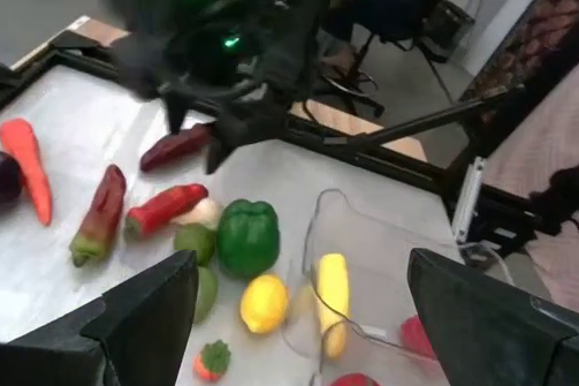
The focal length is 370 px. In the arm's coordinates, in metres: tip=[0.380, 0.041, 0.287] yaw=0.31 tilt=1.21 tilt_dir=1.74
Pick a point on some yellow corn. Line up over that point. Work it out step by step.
Yellow corn: pixel (334, 285)
Going straight down, the gripper lands: below the picture
Offset right in the picture ≈ 0.163 m
Offset up in the picture ≈ 0.203 m
Picture right, in the arm's axes = (cos(yaw), sin(yaw)) = (cos(0.31), sin(0.31)) = (0.952, 0.305)
Picture up, in the arm's axes = (-sin(yaw), cos(yaw)) = (-0.305, 0.952)
Move = offset right × picture right + offset up × picture up = 0.163 × (0.952, 0.305) + 0.203 × (-0.305, 0.952) = (0.093, 0.243) m
Target = tip + move = (0.380, 0.041) + (0.093, 0.243) = (0.473, 0.284) m
Distance to move = √(0.093² + 0.243²) = 0.260 m
Lined up before moving (within 0.02 m)? 0.260 ≥ 0.02, so no
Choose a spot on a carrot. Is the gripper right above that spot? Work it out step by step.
Carrot: pixel (25, 165)
Going straight down, the gripper lands: below the picture
Offset right in the picture ≈ -0.215 m
Offset up in the picture ≈ 0.272 m
Picture right, in the arm's axes = (cos(yaw), sin(yaw)) = (cos(0.31), sin(0.31)) = (0.952, 0.305)
Picture up, in the arm's axes = (-sin(yaw), cos(yaw)) = (-0.305, 0.952)
Move = offset right × picture right + offset up × picture up = -0.215 × (0.952, 0.305) + 0.272 × (-0.305, 0.952) = (-0.288, 0.193) m
Target = tip + move = (0.380, 0.041) + (-0.288, 0.193) = (0.092, 0.234) m
Distance to move = √((-0.288)² + 0.193²) = 0.347 m
Lined up (within 0.02 m)? 0.347 ≥ 0.02, so no
